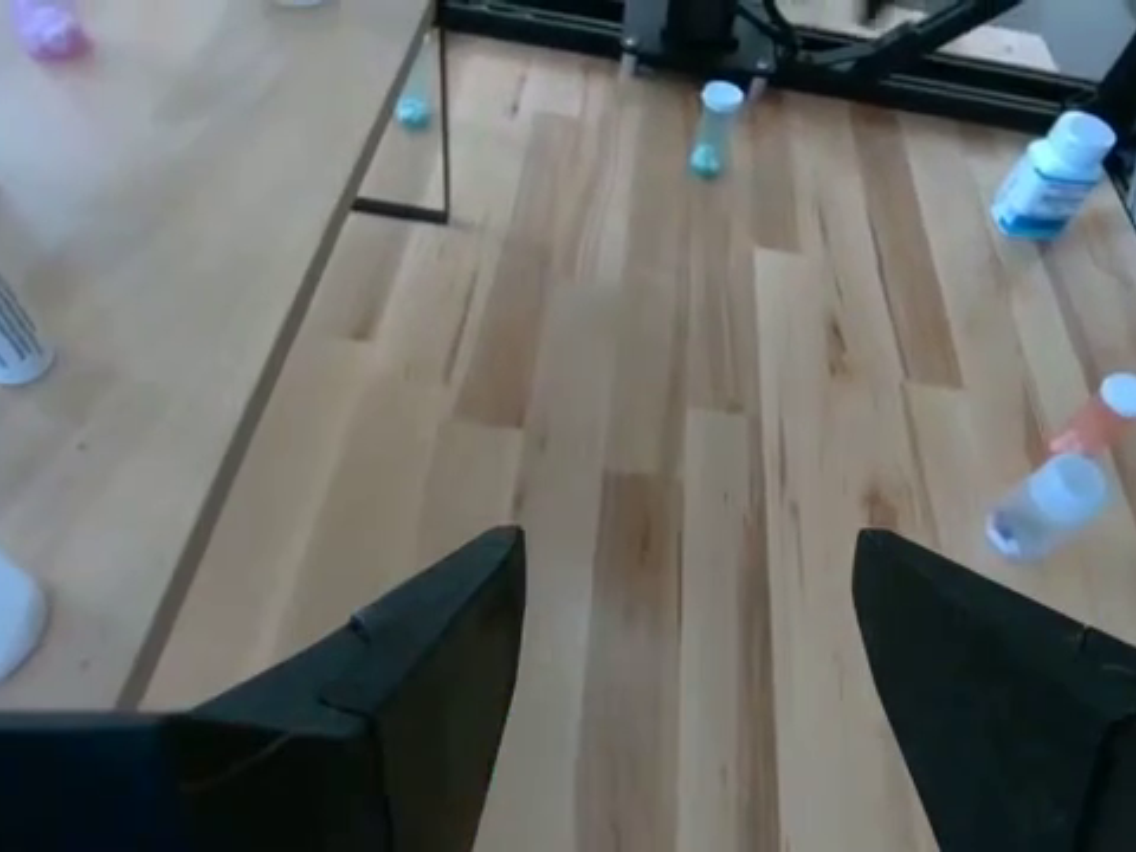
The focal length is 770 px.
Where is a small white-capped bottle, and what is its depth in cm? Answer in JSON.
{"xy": [1051, 178], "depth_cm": 53.1}
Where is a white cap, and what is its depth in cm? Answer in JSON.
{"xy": [1127, 391], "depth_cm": 41.2}
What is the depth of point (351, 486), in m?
0.378
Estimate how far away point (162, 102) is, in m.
0.295
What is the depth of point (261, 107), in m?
0.302
